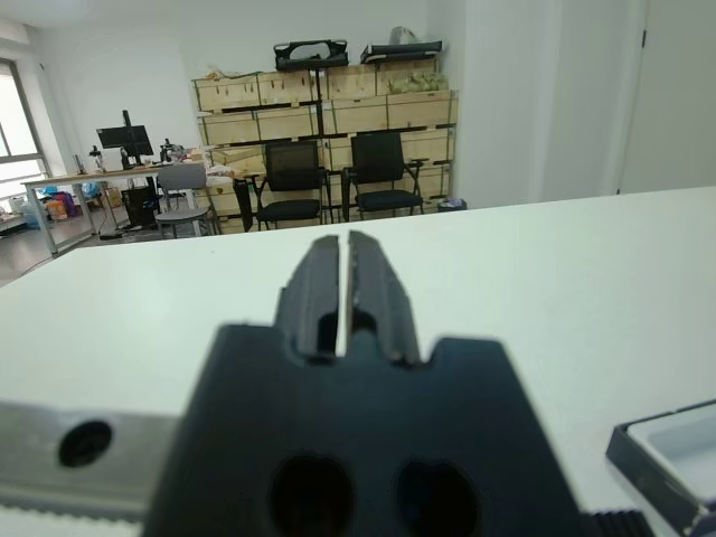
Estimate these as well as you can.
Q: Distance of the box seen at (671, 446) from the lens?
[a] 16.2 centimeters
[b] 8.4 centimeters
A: a
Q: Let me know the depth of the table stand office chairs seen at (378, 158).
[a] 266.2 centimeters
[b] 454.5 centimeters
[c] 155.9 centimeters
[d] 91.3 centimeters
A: a
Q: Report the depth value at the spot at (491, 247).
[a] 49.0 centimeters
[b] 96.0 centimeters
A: a
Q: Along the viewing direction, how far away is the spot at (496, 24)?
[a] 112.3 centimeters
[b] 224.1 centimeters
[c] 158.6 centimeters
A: b
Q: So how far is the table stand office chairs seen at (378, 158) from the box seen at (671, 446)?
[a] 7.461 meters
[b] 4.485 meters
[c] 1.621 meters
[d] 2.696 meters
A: d
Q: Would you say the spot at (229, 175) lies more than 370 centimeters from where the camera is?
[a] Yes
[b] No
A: b
